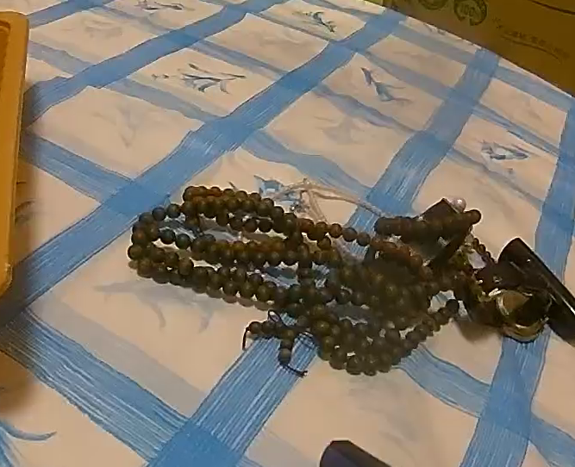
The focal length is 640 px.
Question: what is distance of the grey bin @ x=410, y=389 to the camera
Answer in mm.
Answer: No grey bin visible

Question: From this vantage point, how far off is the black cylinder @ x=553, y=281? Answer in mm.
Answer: 373 millimeters

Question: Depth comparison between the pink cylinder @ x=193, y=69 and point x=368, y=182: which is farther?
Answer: Not visible

